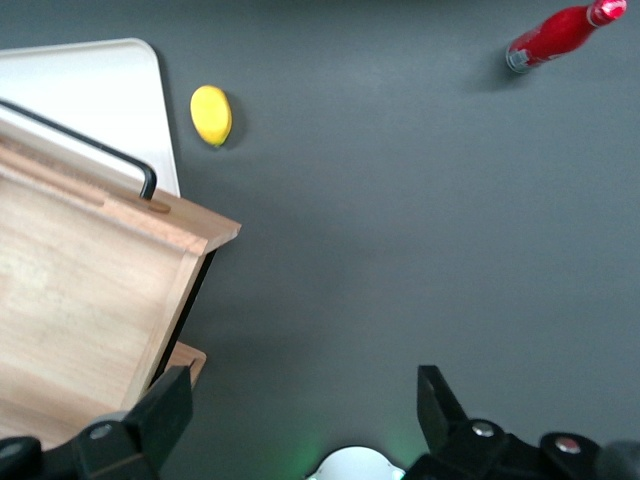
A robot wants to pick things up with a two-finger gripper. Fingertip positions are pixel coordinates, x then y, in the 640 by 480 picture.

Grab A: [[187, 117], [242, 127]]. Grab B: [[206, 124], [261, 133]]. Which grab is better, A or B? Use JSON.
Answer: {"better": "A", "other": "finger_hits_object"}

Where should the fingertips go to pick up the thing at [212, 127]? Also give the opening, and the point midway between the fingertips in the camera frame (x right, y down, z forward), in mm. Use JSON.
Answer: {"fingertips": [[192, 127], [236, 103]], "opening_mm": 76, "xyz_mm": [-166, -189, 579]}

